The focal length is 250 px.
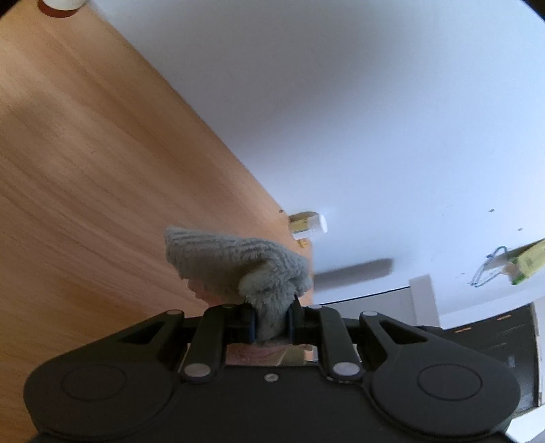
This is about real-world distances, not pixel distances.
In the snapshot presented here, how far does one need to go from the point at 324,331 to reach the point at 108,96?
0.256 metres

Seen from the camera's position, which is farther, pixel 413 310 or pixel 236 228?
pixel 413 310

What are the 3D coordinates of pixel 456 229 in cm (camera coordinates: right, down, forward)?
(43.2, -0.6, 50.6)

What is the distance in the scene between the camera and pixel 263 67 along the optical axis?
221 millimetres

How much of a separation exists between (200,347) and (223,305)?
3.4 cm

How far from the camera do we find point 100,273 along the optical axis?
156mm

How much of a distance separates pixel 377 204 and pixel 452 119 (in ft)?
0.699

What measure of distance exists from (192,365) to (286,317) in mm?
52

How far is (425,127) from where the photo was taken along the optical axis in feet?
0.909

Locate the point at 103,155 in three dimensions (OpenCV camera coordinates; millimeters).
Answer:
(-144, -64, 173)

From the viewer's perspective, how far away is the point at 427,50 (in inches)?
7.16

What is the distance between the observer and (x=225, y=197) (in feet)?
1.085

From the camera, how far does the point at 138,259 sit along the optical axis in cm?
19.2

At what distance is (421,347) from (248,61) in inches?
10.39

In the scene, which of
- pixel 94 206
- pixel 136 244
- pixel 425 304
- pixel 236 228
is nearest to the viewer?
pixel 94 206

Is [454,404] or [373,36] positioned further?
[373,36]

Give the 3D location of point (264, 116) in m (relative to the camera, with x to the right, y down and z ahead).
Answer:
(-0.013, -0.135, 0.279)

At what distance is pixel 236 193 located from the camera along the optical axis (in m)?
0.356

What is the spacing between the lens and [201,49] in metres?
0.196

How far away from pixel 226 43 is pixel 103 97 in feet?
0.414

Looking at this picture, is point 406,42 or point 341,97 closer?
point 406,42

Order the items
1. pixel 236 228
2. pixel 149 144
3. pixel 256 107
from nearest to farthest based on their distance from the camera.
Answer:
1. pixel 149 144
2. pixel 256 107
3. pixel 236 228

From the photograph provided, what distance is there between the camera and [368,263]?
66.9 centimetres
